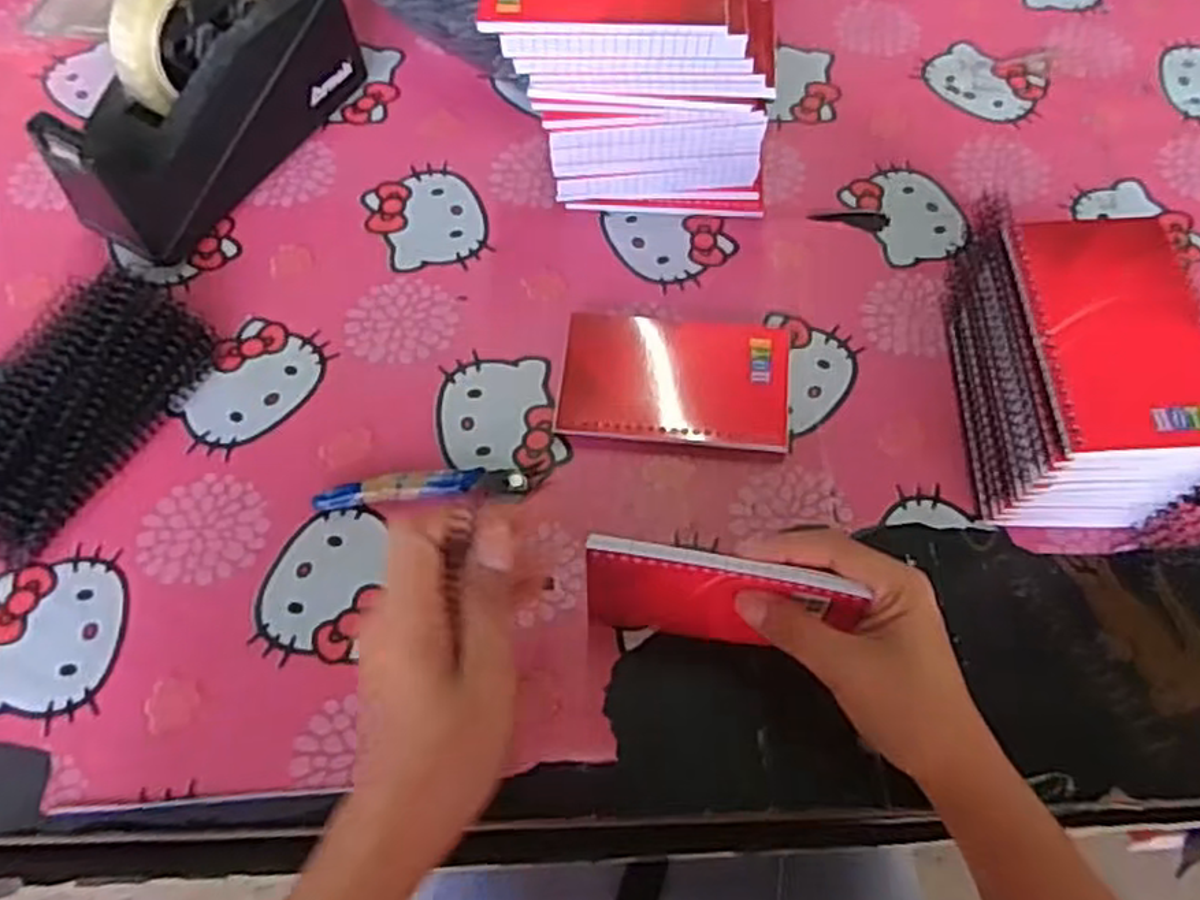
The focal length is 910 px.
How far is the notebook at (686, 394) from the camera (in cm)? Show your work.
Opposite edges: (561, 374), (789, 394)
Real size ~ 13.6 cm
Size in the image = sqrt((789 - 561)**2 + (394 - 374)**2) = 229 px
Depth = focal length * real size / size in the image = 910 * 13.6 / 229 = 54.0 cm
